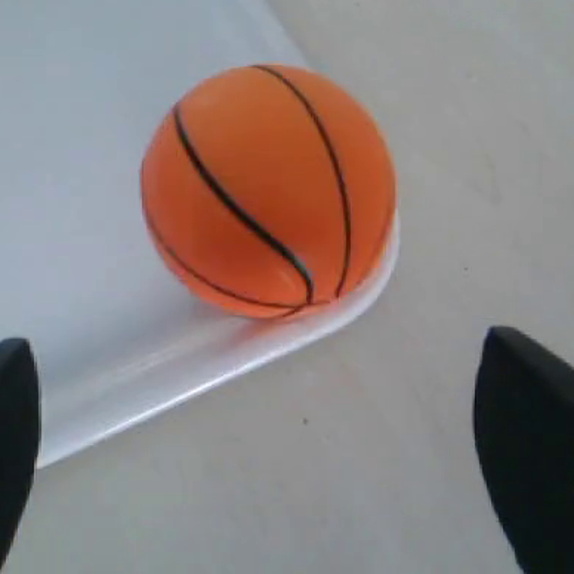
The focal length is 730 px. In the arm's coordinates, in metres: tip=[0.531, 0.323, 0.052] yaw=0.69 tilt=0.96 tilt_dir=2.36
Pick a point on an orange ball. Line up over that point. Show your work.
Orange ball: pixel (267, 172)
Where the gripper would land: (282, 472)
Error right in the image ≈ 0.001 m
Error up in the image ≈ 0.044 m
Image right, in the arm's axes = (cos(yaw), sin(yaw)) = (cos(0.69), sin(0.69)) = (0.771, 0.637)
Image up, in the arm's axes = (-sin(yaw), cos(yaw)) = (-0.637, 0.771)
Move = error right × image right + error up × image up = 0.001 × (0.771, 0.637) + 0.044 × (-0.637, 0.771) = (-0.027, 0.035) m
Target = tip + move = (0.531, 0.323) + (-0.027, 0.035) = (0.504, 0.358) m
Length of the move = √((-0.027)² + 0.035²) = 0.044 m
Lined up before the move (within 0.02 m)? 0.044 ≥ 0.02, so no
